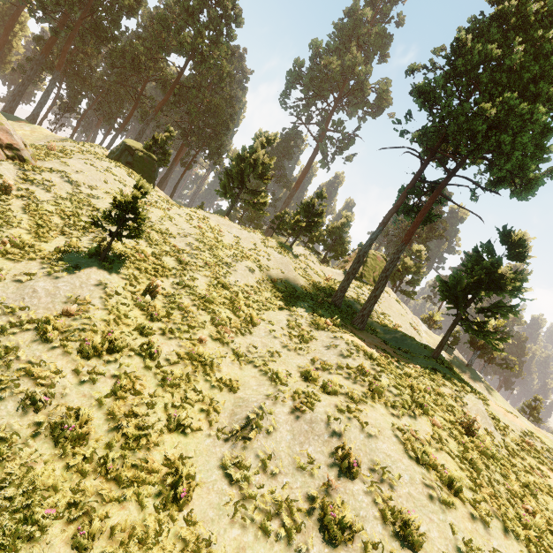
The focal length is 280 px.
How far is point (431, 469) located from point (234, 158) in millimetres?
26956

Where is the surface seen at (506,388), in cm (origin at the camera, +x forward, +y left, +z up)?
(7464, -6045, -2928)

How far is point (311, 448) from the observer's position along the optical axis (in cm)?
728

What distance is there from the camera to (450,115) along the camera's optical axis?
56.7 ft

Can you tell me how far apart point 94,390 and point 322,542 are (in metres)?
6.17

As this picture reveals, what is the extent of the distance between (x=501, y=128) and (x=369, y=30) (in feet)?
204

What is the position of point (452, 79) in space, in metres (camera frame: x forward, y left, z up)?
(17.98, -11.24, 12.55)

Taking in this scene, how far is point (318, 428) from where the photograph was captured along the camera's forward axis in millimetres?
7662

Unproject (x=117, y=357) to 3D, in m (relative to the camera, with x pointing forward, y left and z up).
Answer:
(7.97, 4.49, -2.27)

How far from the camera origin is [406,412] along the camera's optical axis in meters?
9.00

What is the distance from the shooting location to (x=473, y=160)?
68.2ft

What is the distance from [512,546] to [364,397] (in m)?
4.31

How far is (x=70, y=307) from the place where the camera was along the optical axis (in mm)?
8855

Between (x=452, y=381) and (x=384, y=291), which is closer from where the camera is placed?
(x=452, y=381)

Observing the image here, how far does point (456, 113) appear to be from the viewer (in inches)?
660

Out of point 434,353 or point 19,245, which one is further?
point 434,353

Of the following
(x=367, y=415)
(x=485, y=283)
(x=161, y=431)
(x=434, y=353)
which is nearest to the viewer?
(x=161, y=431)

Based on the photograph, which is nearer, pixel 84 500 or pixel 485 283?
pixel 84 500

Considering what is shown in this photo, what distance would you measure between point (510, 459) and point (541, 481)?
3.71 feet

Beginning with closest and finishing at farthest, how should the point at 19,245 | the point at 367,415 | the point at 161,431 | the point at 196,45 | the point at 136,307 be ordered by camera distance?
the point at 161,431 → the point at 367,415 → the point at 136,307 → the point at 19,245 → the point at 196,45

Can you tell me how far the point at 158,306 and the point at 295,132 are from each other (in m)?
62.8

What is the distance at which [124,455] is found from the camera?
19.8ft

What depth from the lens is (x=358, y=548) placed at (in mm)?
5519
